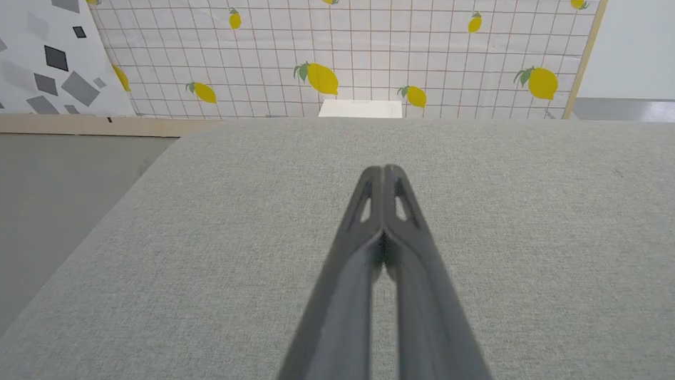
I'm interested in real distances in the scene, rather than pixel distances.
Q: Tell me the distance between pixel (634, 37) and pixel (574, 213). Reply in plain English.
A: Going straight from pixel (634, 37) to pixel (574, 213) covers 104 centimeters.
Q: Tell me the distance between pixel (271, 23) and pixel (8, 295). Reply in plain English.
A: Going straight from pixel (271, 23) to pixel (8, 295) covers 83 centimeters.
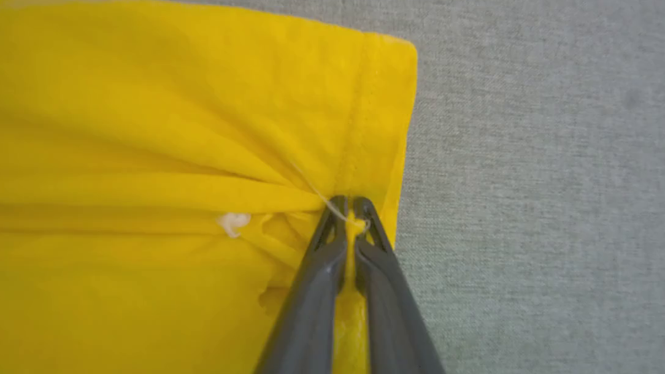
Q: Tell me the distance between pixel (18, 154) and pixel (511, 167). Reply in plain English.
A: Going straight from pixel (18, 154) to pixel (511, 167) covers 16 centimeters.
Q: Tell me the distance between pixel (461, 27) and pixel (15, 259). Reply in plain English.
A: Going straight from pixel (461, 27) to pixel (15, 259) covers 17 centimeters.
